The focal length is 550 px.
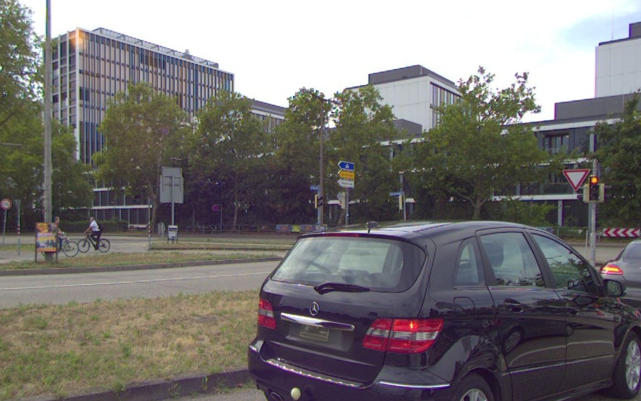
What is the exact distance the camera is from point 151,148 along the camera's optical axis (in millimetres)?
62277

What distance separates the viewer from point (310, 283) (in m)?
3.76

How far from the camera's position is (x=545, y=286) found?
454 centimetres

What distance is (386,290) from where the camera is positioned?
139 inches

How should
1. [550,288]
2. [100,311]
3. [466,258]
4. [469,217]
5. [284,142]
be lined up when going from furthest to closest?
1. [284,142]
2. [469,217]
3. [100,311]
4. [550,288]
5. [466,258]

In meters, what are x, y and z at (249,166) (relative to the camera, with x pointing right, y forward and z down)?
(-6.84, 52.51, -3.14)

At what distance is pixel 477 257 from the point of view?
160 inches

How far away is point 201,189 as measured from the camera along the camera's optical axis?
57675mm

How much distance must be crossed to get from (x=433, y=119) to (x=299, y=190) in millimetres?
13568

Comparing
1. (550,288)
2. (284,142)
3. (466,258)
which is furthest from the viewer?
(284,142)

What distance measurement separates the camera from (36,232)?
15.9 m

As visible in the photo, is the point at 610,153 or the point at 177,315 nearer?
the point at 177,315

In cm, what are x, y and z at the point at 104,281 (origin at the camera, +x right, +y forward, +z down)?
(-470, 1136, 168)

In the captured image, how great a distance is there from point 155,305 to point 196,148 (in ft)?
160

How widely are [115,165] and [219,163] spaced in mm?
14863

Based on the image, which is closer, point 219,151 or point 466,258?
point 466,258

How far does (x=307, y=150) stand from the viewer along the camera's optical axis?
50750 mm

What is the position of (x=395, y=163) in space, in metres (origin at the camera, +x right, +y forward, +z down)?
(5.91, 46.54, -2.86)

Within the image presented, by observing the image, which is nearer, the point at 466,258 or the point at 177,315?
the point at 466,258

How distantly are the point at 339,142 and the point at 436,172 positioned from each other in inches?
327

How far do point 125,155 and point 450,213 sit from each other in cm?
3565

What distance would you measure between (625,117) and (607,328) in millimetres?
42322

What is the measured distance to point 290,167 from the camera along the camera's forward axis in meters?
54.6
